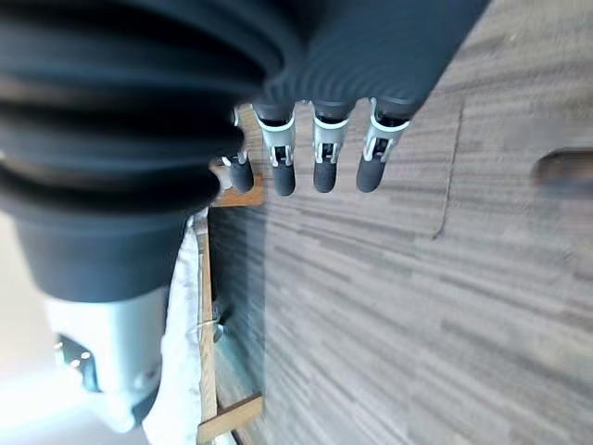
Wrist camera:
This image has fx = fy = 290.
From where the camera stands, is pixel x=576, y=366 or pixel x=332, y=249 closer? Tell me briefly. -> Looks like pixel x=576, y=366.
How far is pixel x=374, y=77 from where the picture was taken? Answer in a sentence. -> I'd estimate 8.4 centimetres.
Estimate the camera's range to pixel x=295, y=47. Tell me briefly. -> 6.9 centimetres from the camera.
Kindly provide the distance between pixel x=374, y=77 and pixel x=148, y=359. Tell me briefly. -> approx 13.0 centimetres
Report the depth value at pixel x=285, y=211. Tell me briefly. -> About 118.5 centimetres.
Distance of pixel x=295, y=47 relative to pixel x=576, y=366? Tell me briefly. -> About 73.5 centimetres apart.
